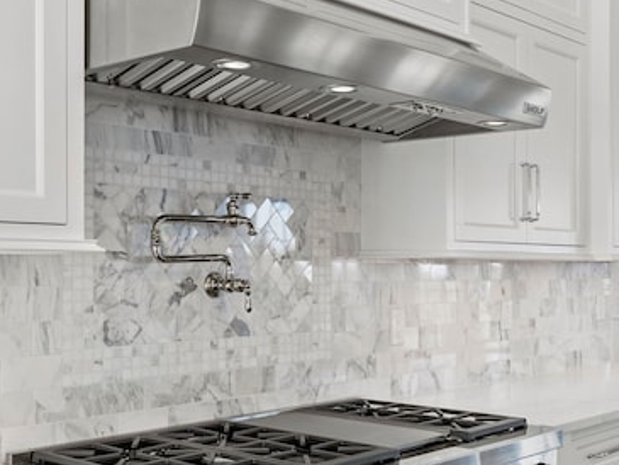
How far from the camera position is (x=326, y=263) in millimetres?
2744

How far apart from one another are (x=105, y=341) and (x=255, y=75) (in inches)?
27.8

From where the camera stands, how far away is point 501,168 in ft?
9.43

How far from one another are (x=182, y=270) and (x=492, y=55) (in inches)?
45.6

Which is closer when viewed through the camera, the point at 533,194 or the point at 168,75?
the point at 168,75

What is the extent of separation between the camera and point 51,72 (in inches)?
67.0

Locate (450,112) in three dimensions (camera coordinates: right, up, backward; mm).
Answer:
(348, 295, -2349)

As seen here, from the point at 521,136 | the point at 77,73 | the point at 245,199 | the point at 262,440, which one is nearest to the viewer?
the point at 77,73

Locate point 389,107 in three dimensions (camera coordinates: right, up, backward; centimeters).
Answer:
(20, 31, -240)

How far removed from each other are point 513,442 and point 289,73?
102 centimetres

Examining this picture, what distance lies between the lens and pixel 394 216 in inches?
110

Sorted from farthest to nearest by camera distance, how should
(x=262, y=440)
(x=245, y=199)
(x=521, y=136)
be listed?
1. (x=521, y=136)
2. (x=245, y=199)
3. (x=262, y=440)

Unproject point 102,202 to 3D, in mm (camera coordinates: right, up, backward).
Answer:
(-473, 67, -2178)

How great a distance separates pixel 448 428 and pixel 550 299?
1532 millimetres

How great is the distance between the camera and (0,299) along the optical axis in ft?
6.51

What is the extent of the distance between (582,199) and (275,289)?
4.09ft

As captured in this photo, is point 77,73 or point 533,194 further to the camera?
point 533,194

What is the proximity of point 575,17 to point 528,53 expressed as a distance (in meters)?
0.35

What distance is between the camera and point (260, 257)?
2552mm

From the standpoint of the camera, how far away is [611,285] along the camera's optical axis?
4085mm

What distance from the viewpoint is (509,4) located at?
289 cm

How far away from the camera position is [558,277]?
375 cm

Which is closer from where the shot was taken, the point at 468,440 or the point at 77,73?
the point at 77,73
